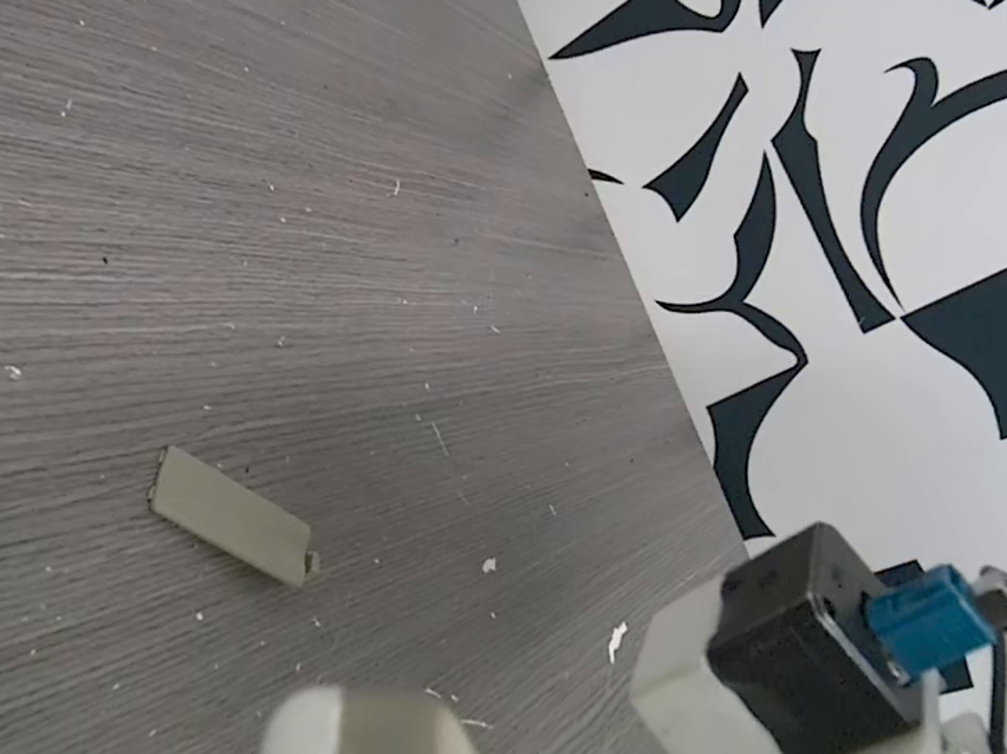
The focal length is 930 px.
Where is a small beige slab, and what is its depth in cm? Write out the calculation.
Location: (201, 499)
Opposite edges: (158, 475), (317, 566)
Apparent size = sqrt((317 - 158)^2 + (566 - 475)^2) = 183 px
Actual size: about 6.0 cm
Depth = focal length * actual size / apparent size = 930 * 6.0 / 183 = 30.5 cm
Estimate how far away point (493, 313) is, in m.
0.517
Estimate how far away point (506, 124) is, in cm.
65.3
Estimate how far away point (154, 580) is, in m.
0.268
